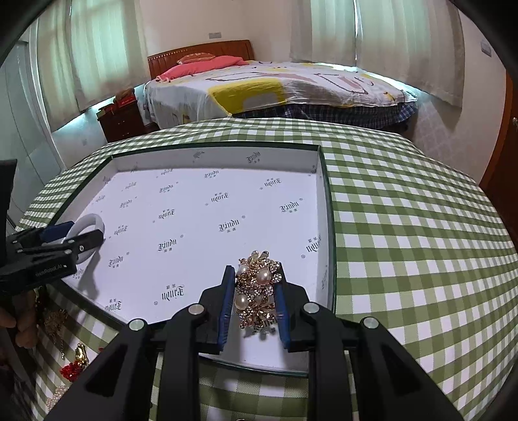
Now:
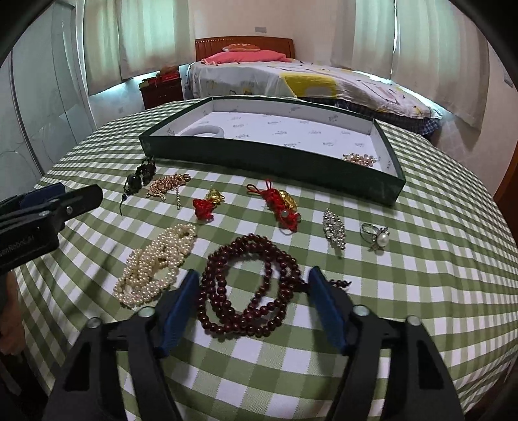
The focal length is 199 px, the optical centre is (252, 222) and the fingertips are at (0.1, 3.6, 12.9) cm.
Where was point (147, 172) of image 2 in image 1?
[40, 307]
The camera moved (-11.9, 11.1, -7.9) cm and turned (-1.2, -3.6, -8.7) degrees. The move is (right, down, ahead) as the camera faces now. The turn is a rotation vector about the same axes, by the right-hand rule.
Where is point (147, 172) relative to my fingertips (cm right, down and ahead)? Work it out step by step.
In image 1: (40, 307)
Lens distortion: too large to triangulate
Estimated depth ≈ 20.6 cm
Right of the camera ≈ -12.4 cm
Down from the camera ≈ -5.9 cm
From the fingertips = (right, down, depth) − fingertips = (-12.4, -5.9, 20.6) − (0.1, 3.6, 12.9) = (-12.5, -9.5, 7.7) cm
Between the fingers? no
